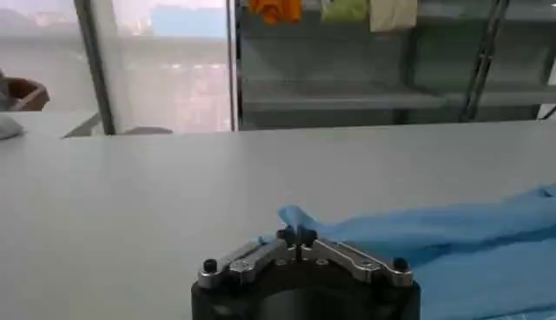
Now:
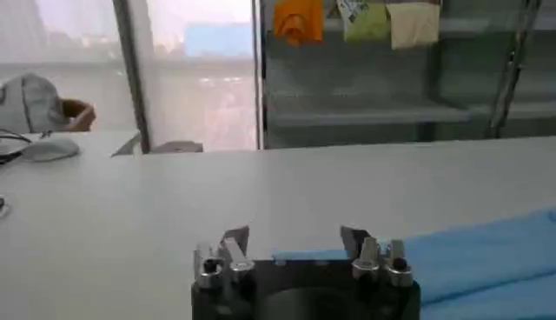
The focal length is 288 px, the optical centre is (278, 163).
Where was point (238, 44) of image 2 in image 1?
[211, 27]
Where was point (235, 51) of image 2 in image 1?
[208, 34]
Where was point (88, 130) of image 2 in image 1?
[38, 111]
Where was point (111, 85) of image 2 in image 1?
[68, 65]
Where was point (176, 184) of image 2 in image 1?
[140, 168]
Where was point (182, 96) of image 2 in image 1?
[150, 78]
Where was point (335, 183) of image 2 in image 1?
[319, 165]
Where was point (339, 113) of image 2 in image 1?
[316, 98]
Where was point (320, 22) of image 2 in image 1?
[298, 0]
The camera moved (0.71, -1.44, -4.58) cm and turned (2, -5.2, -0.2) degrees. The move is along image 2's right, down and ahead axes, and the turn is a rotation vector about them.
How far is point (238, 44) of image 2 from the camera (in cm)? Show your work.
Same point in image 1: (211, 27)
Lens distortion: small
Without the rotation = (211, 27) rotated by (-2, 5.2, 0.2) degrees = (239, 41)
Shift in y = 41 - 44 = -3 px, too small to triangulate
Estimated depth ~ 155.2 cm
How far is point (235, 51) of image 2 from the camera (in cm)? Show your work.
Same point in image 1: (208, 34)
Lens distortion: small
Without the rotation = (208, 34) rotated by (-2, 5.2, 0.2) degrees = (236, 48)
Shift in y = 48 - 51 = -3 px, too small to triangulate
Estimated depth ~ 156.7 cm
